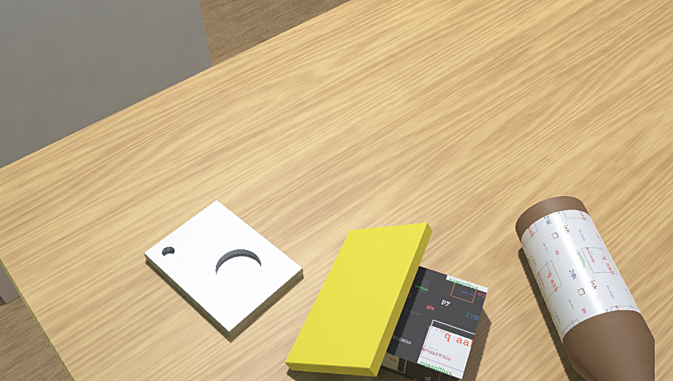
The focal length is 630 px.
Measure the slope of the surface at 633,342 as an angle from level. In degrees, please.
26
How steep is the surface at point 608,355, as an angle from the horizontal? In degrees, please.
43
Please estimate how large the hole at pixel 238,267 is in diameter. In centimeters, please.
4
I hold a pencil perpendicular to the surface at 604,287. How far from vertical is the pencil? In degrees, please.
0
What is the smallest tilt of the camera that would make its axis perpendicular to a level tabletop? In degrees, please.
41
